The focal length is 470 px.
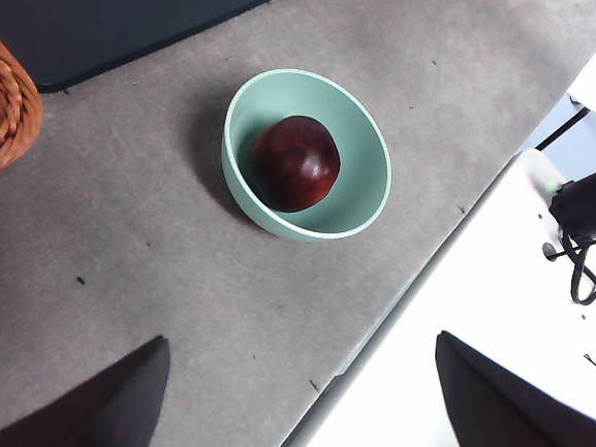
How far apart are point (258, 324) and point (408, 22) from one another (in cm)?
35.3

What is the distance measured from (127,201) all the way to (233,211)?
6.9cm

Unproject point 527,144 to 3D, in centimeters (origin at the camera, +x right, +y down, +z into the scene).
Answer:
(24.8, -8.6, 50.9)

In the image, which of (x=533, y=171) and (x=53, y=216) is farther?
(x=533, y=171)

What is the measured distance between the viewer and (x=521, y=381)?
0.093m

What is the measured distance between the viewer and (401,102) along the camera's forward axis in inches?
17.29

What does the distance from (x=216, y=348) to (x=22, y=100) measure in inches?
6.64

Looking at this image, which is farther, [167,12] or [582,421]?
[167,12]

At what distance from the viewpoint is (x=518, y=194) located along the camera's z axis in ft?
1.523

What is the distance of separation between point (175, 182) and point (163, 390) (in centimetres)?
21.2

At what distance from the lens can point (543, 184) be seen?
1.607 ft

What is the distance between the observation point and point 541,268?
0.441 metres

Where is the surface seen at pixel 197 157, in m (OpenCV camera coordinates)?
(-0.069, -0.046, 0.327)

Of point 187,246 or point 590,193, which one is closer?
point 187,246

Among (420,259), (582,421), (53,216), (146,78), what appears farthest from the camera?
(420,259)

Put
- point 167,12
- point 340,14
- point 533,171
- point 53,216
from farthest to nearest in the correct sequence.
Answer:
point 533,171
point 340,14
point 167,12
point 53,216

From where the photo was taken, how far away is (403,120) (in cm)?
43.3

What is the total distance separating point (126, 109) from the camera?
1.030ft

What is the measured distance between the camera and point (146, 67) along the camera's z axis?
13.05 inches

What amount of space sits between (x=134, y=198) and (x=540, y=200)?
39.3 cm

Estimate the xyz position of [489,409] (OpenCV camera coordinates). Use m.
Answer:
(0.037, 0.037, 0.091)

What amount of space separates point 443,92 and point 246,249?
27.9 cm

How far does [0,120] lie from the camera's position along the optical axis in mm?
223
